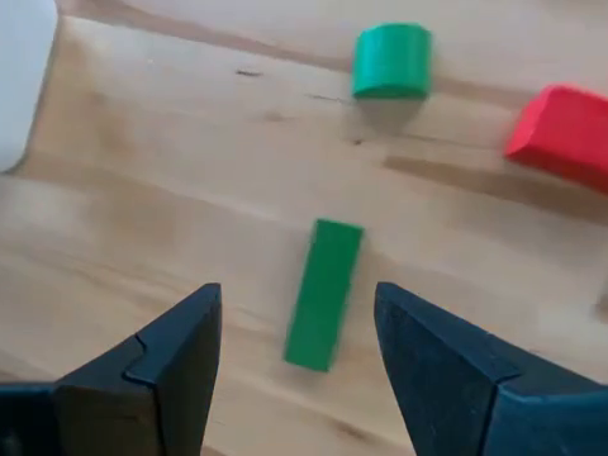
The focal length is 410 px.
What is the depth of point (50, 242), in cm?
26.4
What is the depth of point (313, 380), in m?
0.223
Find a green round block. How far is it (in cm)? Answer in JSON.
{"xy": [392, 58], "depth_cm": 19.7}
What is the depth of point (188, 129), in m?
0.242
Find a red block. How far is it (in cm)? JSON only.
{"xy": [592, 141], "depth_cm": 16.8}
